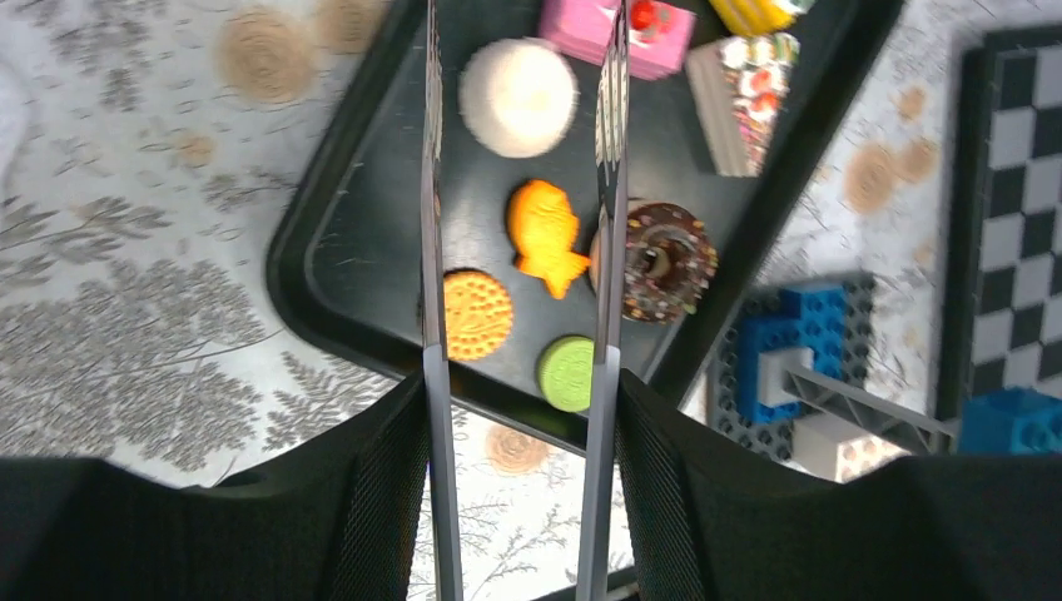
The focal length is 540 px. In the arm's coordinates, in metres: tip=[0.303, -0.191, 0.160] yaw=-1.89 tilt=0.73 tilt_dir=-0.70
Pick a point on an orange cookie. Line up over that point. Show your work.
Orange cookie: at (477, 301)
Where the gripper would land: (446, 291)
Error right in the image ≈ 0.016 m
Error up in the image ≈ -0.006 m
Image right, in the arm's axes = (cos(yaw), sin(yaw)) = (cos(-1.89), sin(-1.89)) = (-0.314, -0.949)
Image up, in the arm's axes = (-sin(yaw), cos(yaw)) = (0.949, -0.314)
Move = error right × image right + error up × image up = 0.016 × (-0.314, -0.949) + (-0.006) × (0.949, -0.314) = (-0.011, -0.013) m
Target = tip + move = (0.303, -0.191) + (-0.011, -0.013) = (0.292, -0.204) m
Distance to move = √((-0.011)² + (-0.013)²) = 0.017 m
Lined up before the move (within 0.02 m)? 0.017 < 0.02, so yes
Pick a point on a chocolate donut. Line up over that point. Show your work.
Chocolate donut: at (673, 259)
Where the gripper would land: (446, 291)
Error right in the image ≈ 0.123 m
Error up in the image ≈ 0.013 m
Image right, in the arm's axes = (cos(yaw), sin(yaw)) = (cos(-1.89), sin(-1.89)) = (-0.314, -0.949)
Image up, in the arm's axes = (-sin(yaw), cos(yaw)) = (0.949, -0.314)
Move = error right × image right + error up × image up = 0.123 × (-0.314, -0.949) + 0.013 × (0.949, -0.314) = (-0.026, -0.121) m
Target = tip + move = (0.303, -0.191) + (-0.026, -0.121) = (0.277, -0.312) m
Distance to move = √((-0.026)² + (-0.121)²) = 0.124 m
Lined up before the move (within 0.02 m)? 0.124 ≥ 0.02, so no
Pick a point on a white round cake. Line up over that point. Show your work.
White round cake: at (517, 97)
Where the gripper would land: (446, 291)
Error right in the image ≈ 0.032 m
Error up in the image ≈ 0.093 m
Image right, in the arm's axes = (cos(yaw), sin(yaw)) = (cos(-1.89), sin(-1.89)) = (-0.314, -0.949)
Image up, in the arm's axes = (-sin(yaw), cos(yaw)) = (0.949, -0.314)
Move = error right × image right + error up × image up = 0.032 × (-0.314, -0.949) + 0.093 × (0.949, -0.314) = (0.078, -0.060) m
Target = tip + move = (0.303, -0.191) + (0.078, -0.060) = (0.381, -0.251) m
Distance to move = √(0.078² + (-0.060)²) = 0.098 m
Lined up before the move (within 0.02 m)? 0.098 ≥ 0.02, so no
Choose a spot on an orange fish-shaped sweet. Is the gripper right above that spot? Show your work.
Orange fish-shaped sweet: at (544, 224)
Where the gripper would land: (446, 291)
Error right in the image ≈ 0.049 m
Error up in the image ≈ 0.033 m
Image right, in the arm's axes = (cos(yaw), sin(yaw)) = (cos(-1.89), sin(-1.89)) = (-0.314, -0.949)
Image up, in the arm's axes = (-sin(yaw), cos(yaw)) = (0.949, -0.314)
Move = error right × image right + error up × image up = 0.049 × (-0.314, -0.949) + 0.033 × (0.949, -0.314) = (0.016, -0.057) m
Target = tip + move = (0.303, -0.191) + (0.016, -0.057) = (0.319, -0.248) m
Distance to move = √(0.016² + (-0.057)²) = 0.059 m
Lined up (within 0.02 m)? 0.059 ≥ 0.02, so no
